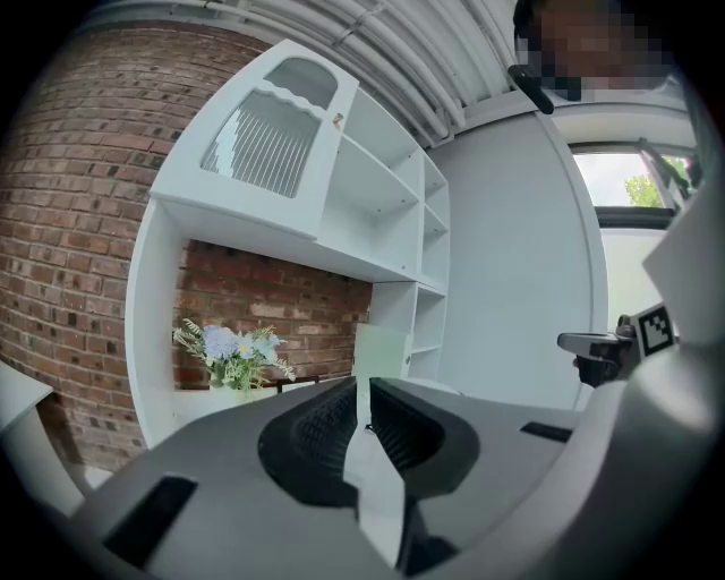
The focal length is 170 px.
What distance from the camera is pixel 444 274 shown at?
0.805 metres

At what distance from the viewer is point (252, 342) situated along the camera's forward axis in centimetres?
29.8

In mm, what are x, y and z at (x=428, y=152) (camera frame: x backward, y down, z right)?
(-1373, -1376, 660)

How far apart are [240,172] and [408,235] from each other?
573 mm

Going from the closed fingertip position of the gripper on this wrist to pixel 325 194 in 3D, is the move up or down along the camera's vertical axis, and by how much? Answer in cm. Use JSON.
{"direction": "up", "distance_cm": 25.3}

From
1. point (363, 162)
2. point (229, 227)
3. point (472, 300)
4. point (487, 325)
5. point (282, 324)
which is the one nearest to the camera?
point (229, 227)

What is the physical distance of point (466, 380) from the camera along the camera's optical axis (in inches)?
36.56

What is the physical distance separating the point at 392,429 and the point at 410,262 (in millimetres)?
594

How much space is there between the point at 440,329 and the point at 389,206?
0.614 m

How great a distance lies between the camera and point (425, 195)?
94.2 centimetres

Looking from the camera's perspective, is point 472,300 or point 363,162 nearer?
point 363,162

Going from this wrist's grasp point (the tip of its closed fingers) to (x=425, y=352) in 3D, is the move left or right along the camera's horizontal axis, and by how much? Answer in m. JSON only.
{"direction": "right", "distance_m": 0.309}

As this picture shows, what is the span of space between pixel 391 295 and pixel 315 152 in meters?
0.539

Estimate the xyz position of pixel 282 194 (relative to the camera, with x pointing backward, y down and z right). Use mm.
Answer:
(-274, -176, -146)

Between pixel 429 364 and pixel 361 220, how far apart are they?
2.508ft

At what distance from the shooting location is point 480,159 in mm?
996

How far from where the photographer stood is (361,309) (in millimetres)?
853

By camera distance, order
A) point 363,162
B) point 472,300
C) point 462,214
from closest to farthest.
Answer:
1. point 363,162
2. point 472,300
3. point 462,214

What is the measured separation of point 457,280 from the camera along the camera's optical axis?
1085 millimetres

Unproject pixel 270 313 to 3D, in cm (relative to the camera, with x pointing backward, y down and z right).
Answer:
(-56.3, 8.3, -32.8)

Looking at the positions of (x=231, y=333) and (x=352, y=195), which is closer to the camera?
(x=231, y=333)

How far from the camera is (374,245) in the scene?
775 mm

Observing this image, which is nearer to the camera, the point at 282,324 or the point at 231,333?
the point at 231,333

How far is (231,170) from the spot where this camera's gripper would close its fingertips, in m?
0.361

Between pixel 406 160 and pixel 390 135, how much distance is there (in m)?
0.147

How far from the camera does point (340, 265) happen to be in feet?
1.698

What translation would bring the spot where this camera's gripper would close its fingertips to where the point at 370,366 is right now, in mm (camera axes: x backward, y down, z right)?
(-512, 239, 25)
